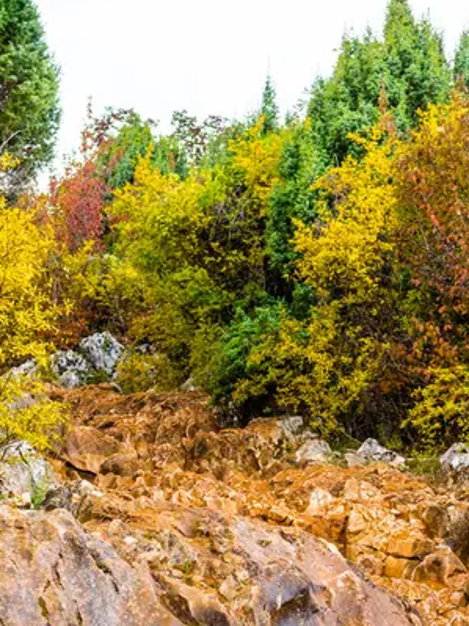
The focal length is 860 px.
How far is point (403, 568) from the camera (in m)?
8.559
